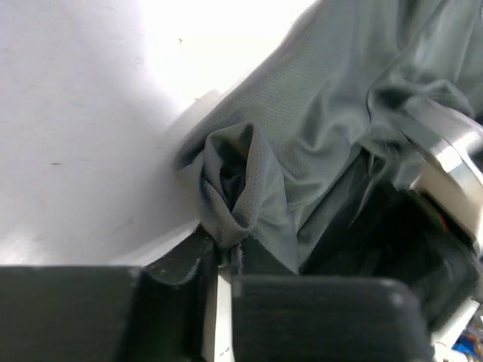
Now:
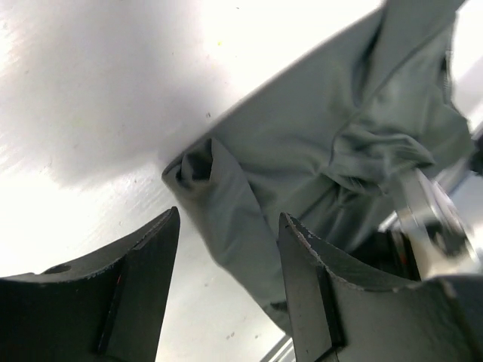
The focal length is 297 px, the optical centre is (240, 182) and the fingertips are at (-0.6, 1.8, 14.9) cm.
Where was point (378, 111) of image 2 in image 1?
[422, 54]
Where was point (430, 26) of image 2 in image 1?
out of view
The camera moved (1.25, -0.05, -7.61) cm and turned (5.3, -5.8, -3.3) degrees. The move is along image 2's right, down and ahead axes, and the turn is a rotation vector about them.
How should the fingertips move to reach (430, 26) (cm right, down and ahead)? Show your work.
In image 1: out of view, so can't triangulate
Depth by eye ≈ 24.4 cm
Right of the camera ≈ 15.9 cm
Down from the camera ≈ -13.1 cm
From the fingertips = (right, down, depth) - fingertips = (15.9, -13.1, 24.4) - (-0.6, 1.8, 14.9) = (16.5, -14.9, 9.5) cm
Would closing now pinch that exact spot? no
